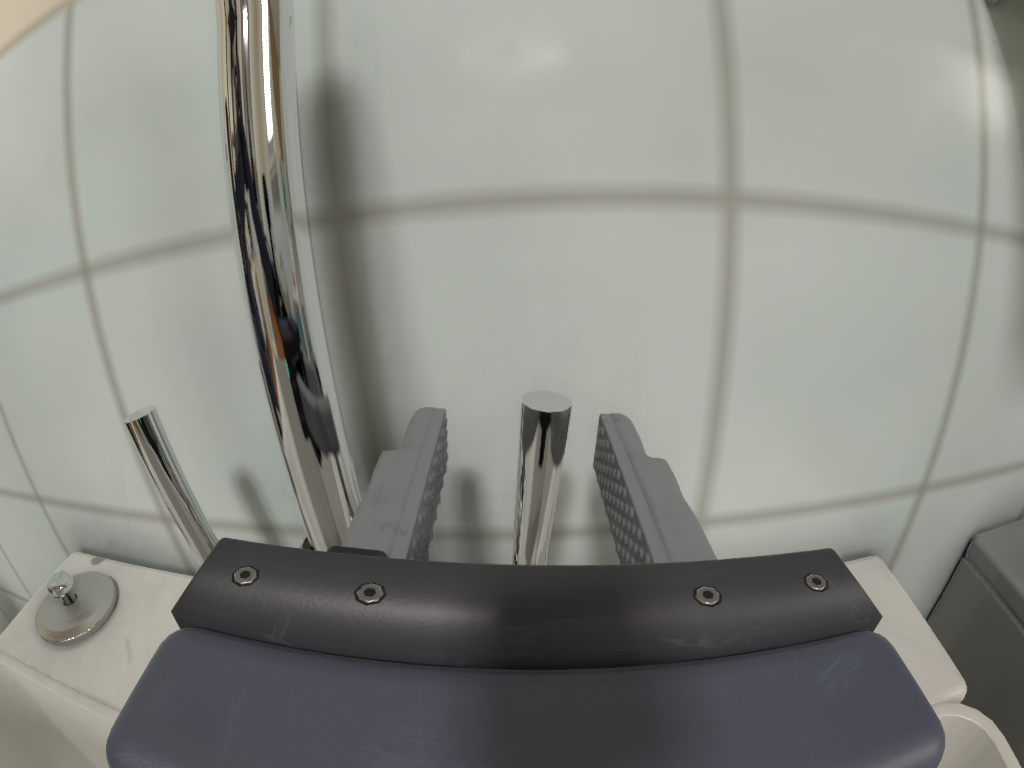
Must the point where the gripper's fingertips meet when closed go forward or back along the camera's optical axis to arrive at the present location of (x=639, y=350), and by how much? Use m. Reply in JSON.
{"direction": "forward", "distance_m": 0.031}

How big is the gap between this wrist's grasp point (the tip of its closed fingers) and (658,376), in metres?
0.07

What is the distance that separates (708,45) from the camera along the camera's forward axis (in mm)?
145

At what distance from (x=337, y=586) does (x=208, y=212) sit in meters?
0.18

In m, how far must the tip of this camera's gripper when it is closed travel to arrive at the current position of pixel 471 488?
0.07

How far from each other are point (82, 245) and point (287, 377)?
0.17 metres

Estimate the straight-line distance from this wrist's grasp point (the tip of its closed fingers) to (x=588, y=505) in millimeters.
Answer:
78

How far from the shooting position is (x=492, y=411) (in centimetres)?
20.6

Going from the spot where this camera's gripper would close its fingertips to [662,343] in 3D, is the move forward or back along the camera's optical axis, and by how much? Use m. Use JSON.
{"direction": "forward", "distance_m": 0.029}

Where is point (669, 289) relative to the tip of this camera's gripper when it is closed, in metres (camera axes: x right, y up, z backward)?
(0.058, 0.054, -0.021)

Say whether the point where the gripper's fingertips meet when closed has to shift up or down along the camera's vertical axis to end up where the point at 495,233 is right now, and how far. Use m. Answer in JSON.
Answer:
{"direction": "up", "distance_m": 0.073}

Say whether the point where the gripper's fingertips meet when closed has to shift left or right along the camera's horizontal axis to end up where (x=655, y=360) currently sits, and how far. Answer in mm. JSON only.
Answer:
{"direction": "right", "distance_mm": 55}

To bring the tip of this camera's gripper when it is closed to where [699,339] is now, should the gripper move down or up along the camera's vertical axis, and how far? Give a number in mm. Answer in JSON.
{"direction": "up", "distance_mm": 36}

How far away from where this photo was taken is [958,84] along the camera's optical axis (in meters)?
0.14

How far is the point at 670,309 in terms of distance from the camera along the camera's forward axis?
0.19 m

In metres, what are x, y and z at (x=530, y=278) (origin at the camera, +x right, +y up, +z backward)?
(0.007, 0.040, -0.184)

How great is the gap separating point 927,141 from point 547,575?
240 millimetres

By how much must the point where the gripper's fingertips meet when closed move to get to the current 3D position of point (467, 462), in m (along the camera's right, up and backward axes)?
(-0.023, -0.017, -0.053)

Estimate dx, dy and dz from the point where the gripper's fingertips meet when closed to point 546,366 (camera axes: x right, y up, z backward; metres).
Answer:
(0.010, 0.025, -0.034)

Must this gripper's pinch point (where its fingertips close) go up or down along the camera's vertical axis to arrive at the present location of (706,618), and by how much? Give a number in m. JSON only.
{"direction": "down", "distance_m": 0.016}
